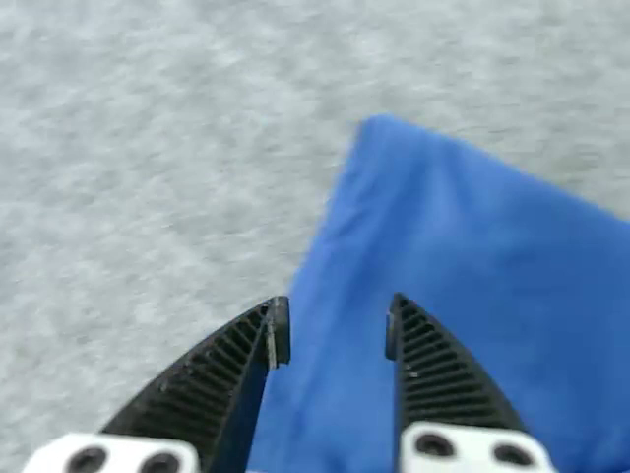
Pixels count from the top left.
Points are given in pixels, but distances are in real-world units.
| the spot at x=246, y=214 to the spot at x=107, y=52 dist | 83 millimeters |
| the spot at x=298, y=99 depth from viewpoint | 180 millimeters |
| the spot at x=298, y=99 to the spot at x=245, y=180 straight line | 39 millimeters |
| the spot at x=107, y=52 z-depth | 177 millimeters |
| measured depth of the spot at x=401, y=159 | 179 millimeters |
| lens-to-spot at x=475, y=314 distance | 184 millimeters |
